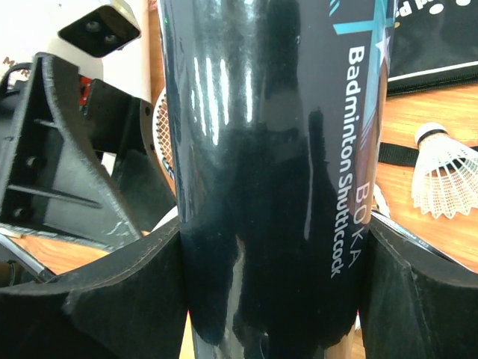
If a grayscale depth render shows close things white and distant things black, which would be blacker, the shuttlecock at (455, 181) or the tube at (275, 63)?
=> The shuttlecock
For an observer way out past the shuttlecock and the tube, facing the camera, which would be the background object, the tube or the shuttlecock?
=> The tube
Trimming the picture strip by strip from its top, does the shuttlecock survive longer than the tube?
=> Yes
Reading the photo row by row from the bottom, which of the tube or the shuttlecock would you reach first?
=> The shuttlecock
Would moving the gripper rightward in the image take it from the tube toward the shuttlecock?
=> Yes
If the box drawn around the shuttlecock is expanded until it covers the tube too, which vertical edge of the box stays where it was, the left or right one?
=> Right
